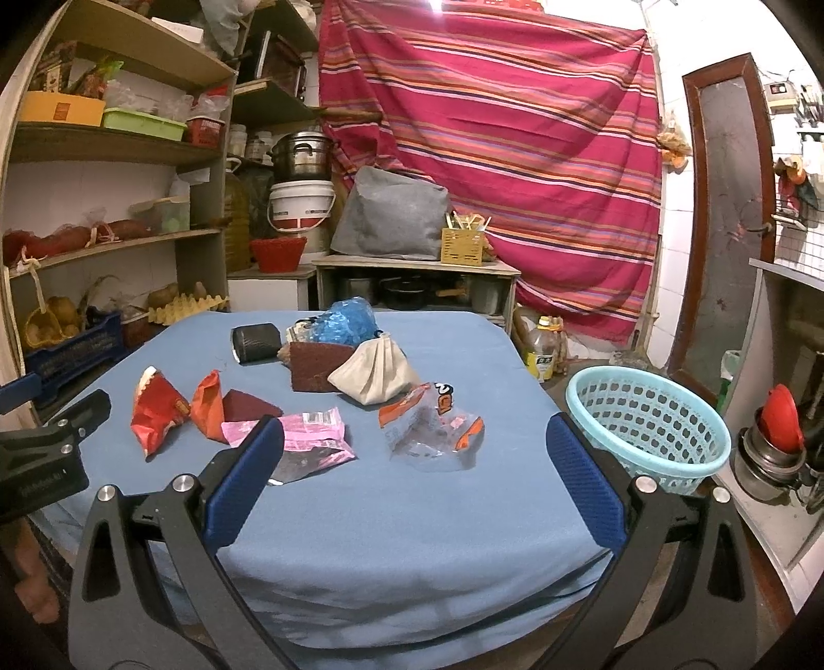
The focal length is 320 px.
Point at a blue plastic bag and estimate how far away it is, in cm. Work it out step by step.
Position in the image: (347, 321)
Endpoints: (318, 317), (378, 326)
Size in the image = sqrt((378 - 318)^2 + (326 - 317)^2) = 61 px
True size: about 8.1 cm
Depth = focal length * true size / size in the image = 320 * 8.1 / 61 = 42.5 cm
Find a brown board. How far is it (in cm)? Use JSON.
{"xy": [316, 368], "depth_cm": 38.5}
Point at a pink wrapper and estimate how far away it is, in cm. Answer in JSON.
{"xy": [309, 436], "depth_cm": 26.9}
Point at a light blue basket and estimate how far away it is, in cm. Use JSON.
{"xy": [648, 430], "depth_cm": 39.2}
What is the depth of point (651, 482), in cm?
5.9
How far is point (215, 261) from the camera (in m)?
1.010
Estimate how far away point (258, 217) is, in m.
1.302
